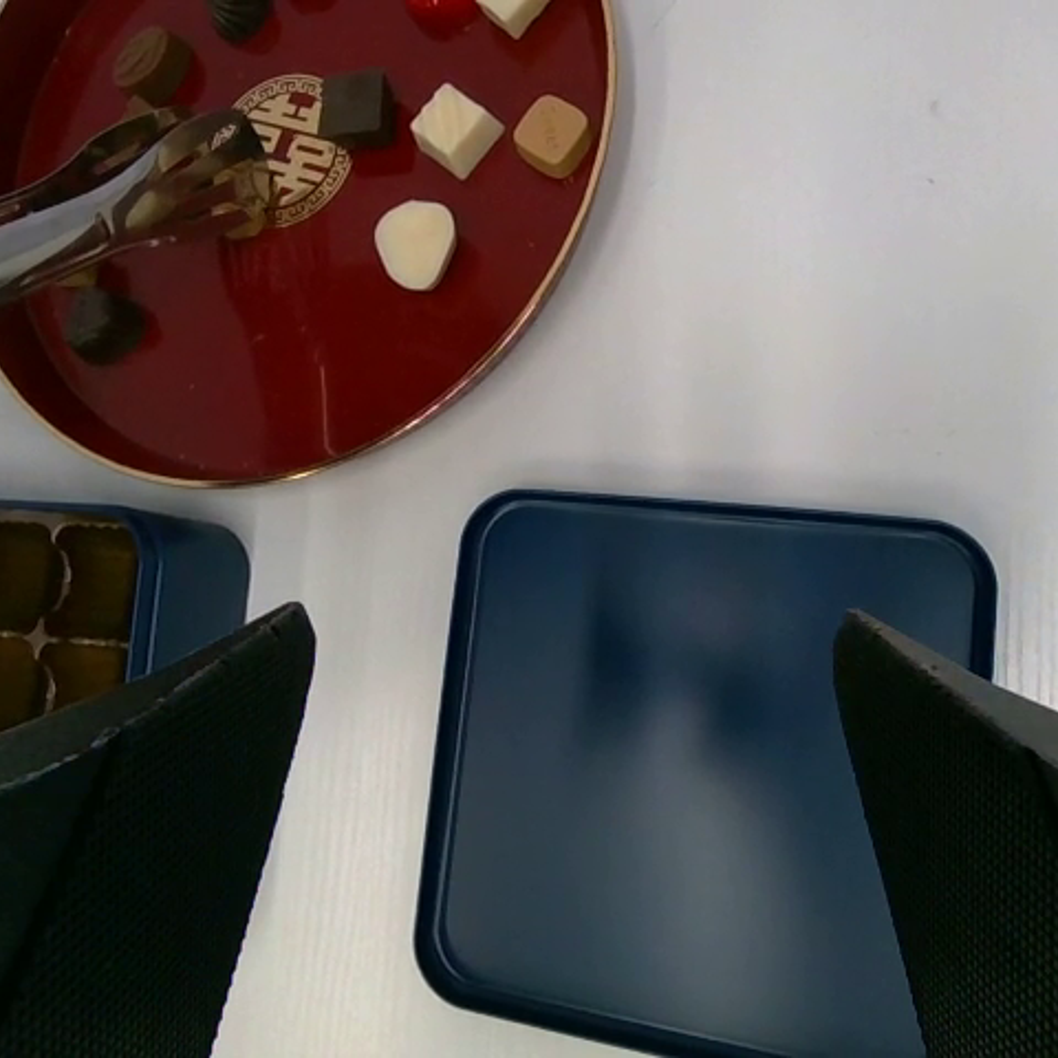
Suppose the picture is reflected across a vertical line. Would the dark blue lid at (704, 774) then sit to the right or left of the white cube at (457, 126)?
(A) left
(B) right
A
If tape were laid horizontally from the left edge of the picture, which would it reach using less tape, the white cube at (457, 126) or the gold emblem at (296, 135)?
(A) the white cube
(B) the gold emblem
B
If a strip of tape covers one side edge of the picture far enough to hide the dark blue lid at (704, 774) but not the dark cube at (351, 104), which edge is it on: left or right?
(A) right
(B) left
A
